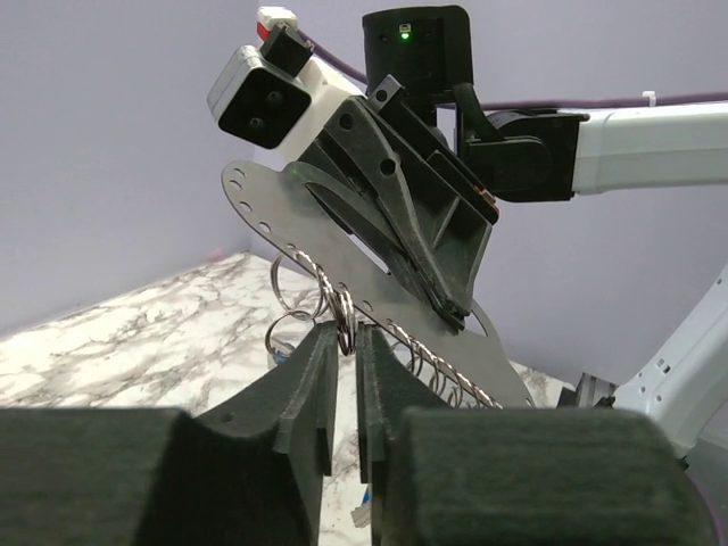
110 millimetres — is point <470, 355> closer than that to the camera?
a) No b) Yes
a
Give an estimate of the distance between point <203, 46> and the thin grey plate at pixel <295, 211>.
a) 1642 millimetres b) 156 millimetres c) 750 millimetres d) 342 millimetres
c
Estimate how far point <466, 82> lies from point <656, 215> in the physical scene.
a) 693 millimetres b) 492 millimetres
b
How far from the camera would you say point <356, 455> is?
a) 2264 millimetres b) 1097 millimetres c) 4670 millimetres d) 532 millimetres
d
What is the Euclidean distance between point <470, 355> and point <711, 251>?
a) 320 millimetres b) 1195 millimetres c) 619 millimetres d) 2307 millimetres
c
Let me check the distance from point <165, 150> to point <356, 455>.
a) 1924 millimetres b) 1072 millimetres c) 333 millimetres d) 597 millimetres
d
